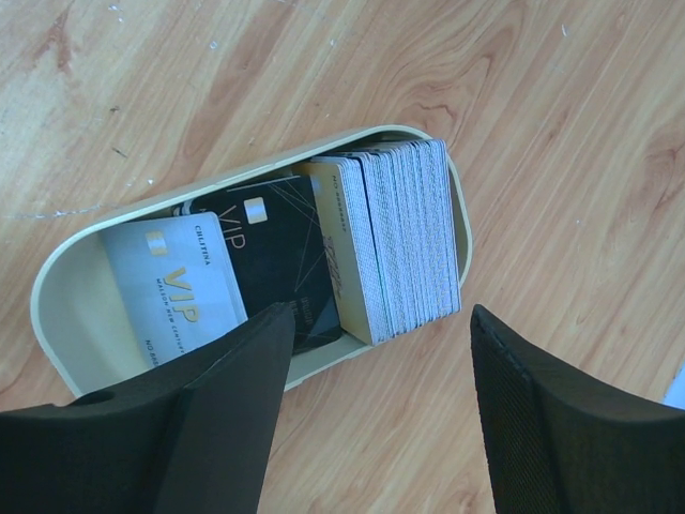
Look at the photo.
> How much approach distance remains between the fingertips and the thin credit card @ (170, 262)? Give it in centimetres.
Roughly 4.6 cm
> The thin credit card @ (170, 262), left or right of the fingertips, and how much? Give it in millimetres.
93 mm left
